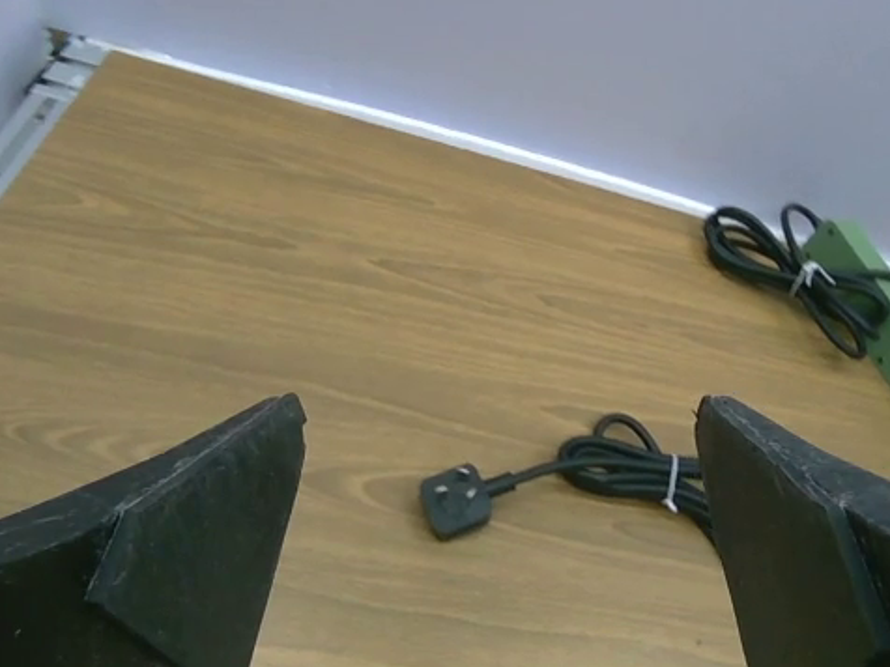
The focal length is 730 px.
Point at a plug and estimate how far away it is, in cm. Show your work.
Pixel: (455, 497)
Endpoints: (424, 515), (486, 488)
Apparent size = √((486 − 424)² + (515 − 488)²) = 68 px
Actual size ≈ 3.7 cm
Distance = focal length × actual size ÷ apparent size = 730 × 3.7 ÷ 68 = 39.7 cm
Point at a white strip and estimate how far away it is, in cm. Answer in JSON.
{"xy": [462, 141], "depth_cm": 61.5}
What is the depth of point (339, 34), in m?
0.557
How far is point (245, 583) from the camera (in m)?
0.120
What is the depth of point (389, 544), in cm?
39.9
